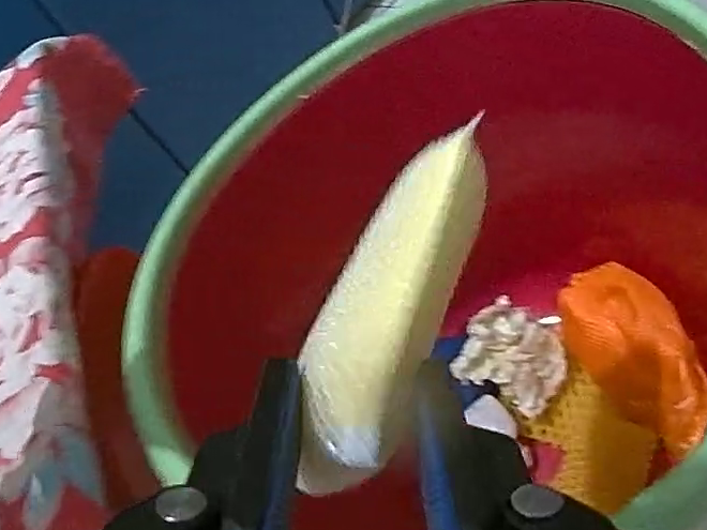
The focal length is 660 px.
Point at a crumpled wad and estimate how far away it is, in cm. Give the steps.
Position in the image: (512, 353)
Edges: (496, 385), (535, 318)
Apparent size = sqrt((535 - 496)**2 + (385 - 318)**2) = 78 px
Physical size ~ 4.5 cm
Depth = focal length * physical size / apparent size = 660 * 4.5 / 78 = 38.1 cm
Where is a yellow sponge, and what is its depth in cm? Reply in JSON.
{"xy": [405, 284], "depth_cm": 12.9}
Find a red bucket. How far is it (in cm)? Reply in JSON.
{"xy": [469, 5], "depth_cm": 28.0}
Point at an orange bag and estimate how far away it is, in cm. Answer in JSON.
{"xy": [641, 348], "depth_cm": 34.6}
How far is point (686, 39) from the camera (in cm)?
21.1
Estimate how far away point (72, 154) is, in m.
0.380
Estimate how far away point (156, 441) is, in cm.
19.7
